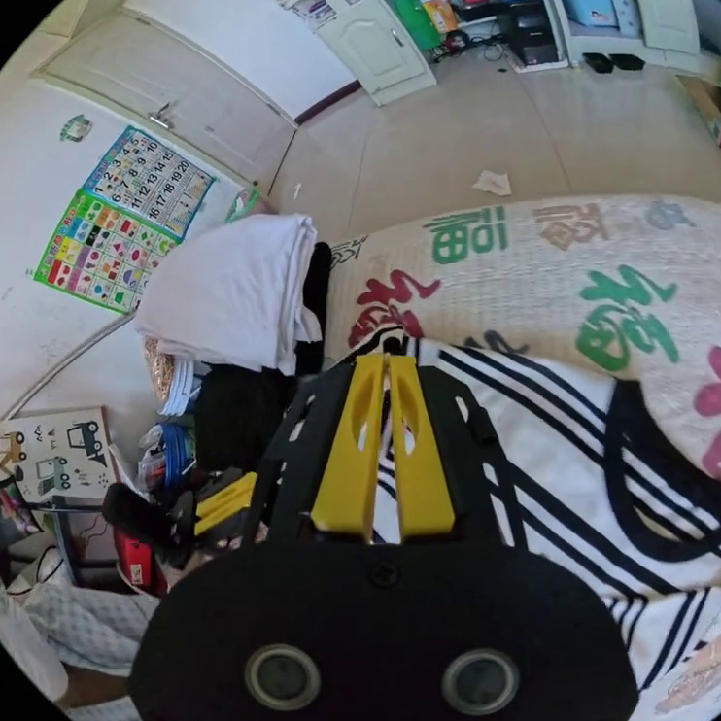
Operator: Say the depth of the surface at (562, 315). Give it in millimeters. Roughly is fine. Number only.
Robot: 189
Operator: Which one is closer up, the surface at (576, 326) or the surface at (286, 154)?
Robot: surface at (576, 326)
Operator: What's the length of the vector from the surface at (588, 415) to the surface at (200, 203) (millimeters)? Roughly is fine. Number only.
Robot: 1783
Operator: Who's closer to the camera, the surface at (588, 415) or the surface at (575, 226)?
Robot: surface at (588, 415)
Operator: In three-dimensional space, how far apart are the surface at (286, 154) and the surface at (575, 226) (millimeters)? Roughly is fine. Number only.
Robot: 2134
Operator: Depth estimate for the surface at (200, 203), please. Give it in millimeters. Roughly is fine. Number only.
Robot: 1247
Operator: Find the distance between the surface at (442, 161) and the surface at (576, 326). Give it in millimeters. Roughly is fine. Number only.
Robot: 941
